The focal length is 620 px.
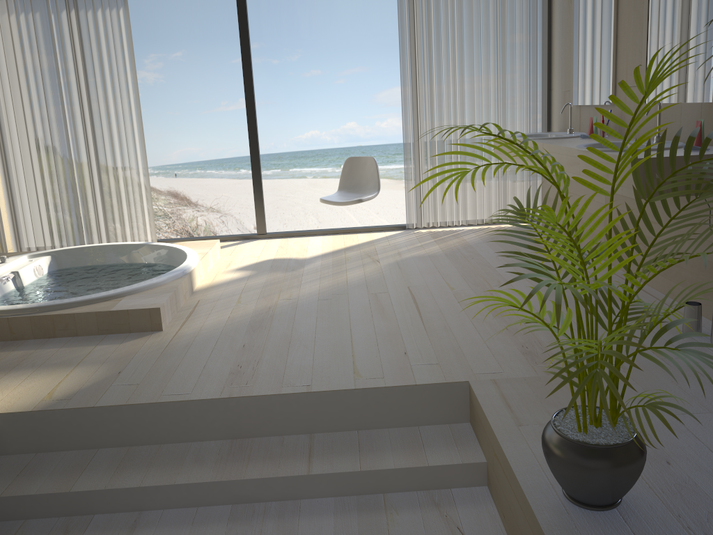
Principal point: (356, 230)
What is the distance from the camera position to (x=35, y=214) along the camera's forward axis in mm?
5063

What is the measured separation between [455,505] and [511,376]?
0.55m

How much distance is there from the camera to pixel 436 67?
4.97 metres

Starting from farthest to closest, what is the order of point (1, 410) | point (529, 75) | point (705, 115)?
point (529, 75)
point (705, 115)
point (1, 410)

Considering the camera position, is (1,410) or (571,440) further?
(1,410)

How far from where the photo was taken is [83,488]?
2110 mm

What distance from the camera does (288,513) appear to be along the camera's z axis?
6.78 feet

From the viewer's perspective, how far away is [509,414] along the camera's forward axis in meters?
2.10

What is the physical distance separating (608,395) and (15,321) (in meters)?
2.76

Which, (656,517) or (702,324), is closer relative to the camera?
(656,517)

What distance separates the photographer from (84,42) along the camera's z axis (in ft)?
15.8

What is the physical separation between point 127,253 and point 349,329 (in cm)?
232

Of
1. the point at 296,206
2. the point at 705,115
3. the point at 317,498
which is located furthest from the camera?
the point at 296,206

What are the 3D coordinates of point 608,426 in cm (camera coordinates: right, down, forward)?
(65, 51, 159)

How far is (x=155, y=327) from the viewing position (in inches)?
123

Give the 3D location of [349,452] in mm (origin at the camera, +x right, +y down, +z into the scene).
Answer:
(-27, 806, 2238)

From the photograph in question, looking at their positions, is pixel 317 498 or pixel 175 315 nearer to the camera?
pixel 317 498

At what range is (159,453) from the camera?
2.30 meters

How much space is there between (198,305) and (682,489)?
8.48ft

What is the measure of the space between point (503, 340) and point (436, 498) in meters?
0.86

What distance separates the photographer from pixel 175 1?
14.1 meters

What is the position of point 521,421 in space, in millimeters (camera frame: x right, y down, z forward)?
(549, 635, 2054)

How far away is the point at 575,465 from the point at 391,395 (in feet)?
3.06
